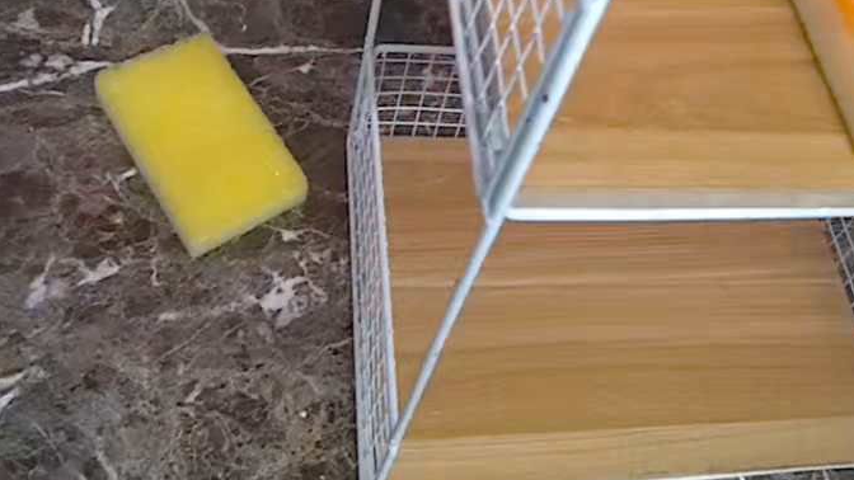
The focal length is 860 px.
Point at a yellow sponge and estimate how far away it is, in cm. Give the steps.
Pixel: (202, 141)
Edge pixels: (150, 52), (255, 227)
Size in the image = √((255 − 150)² + (227 − 52)²) = 204 px
True size ≈ 11.8 cm
Distance = focal length × true size / size in the image = 860 × 11.8 / 204 = 49.7 cm
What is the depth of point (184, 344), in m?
0.423
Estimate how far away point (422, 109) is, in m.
0.535
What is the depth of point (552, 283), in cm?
47.8
